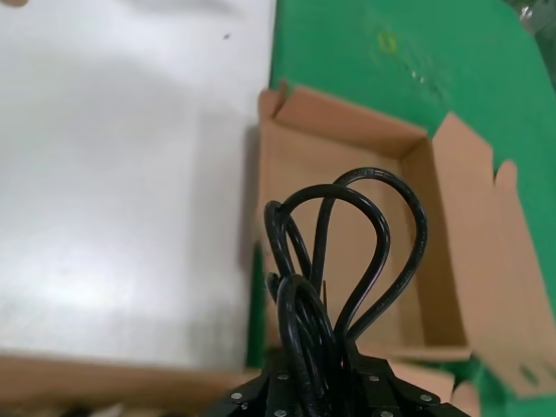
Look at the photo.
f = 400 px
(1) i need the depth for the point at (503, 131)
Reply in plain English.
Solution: I'd estimate 62.3cm.
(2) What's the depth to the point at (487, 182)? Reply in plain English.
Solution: It's about 52.8cm away.
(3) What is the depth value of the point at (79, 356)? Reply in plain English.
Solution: Roughly 27.9cm.
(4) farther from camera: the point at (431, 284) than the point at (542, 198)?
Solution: No
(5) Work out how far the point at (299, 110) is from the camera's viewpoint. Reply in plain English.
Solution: The camera is 40.4cm from the point at (299, 110).
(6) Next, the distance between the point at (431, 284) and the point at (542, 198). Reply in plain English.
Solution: 33.4cm or so.
